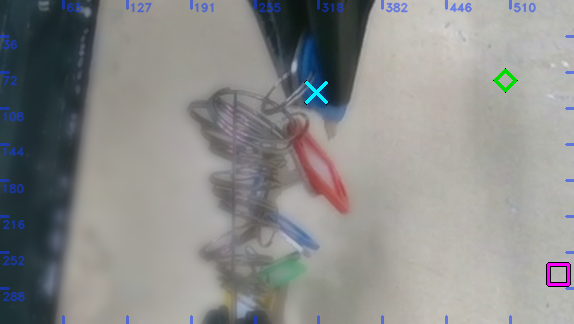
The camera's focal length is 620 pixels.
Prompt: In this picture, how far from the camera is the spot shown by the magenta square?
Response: approx. 279 mm

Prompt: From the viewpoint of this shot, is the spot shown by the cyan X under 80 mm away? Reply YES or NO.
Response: NO

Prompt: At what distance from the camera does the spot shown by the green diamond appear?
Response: approx. 308 mm

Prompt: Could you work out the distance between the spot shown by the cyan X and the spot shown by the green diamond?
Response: approx. 164 mm

